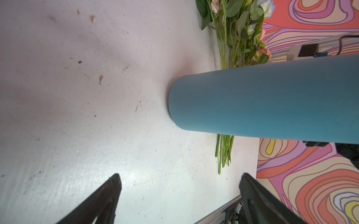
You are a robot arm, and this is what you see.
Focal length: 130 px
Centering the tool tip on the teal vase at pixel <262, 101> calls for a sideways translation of 0.082 meters to the right.
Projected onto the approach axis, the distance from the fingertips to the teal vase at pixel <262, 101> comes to 0.053 meters.
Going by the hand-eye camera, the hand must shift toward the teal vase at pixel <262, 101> up.
